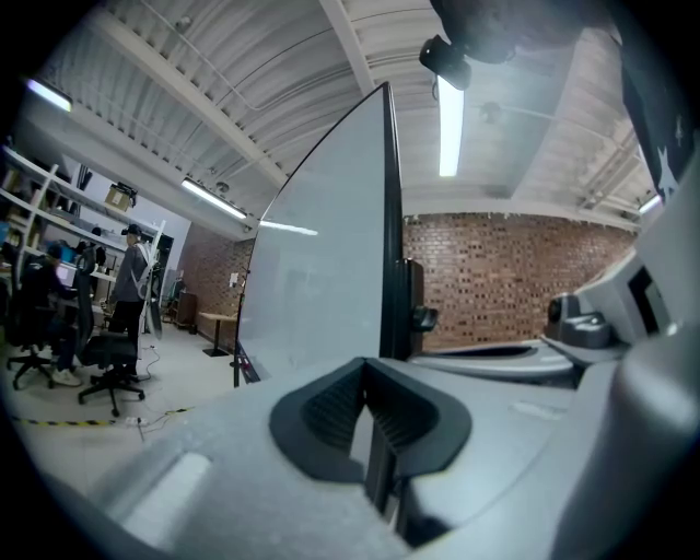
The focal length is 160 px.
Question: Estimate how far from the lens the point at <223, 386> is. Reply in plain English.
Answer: 1.40 meters or so.

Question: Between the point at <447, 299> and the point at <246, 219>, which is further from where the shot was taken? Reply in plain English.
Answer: The point at <246, 219>, by depth.

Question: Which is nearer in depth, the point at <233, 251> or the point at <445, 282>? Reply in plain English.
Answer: Looks like the point at <445, 282>.

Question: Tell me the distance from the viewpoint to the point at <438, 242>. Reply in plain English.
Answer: 1.66 meters or so.

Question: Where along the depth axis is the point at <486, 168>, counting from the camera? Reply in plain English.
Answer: 1.32 meters.

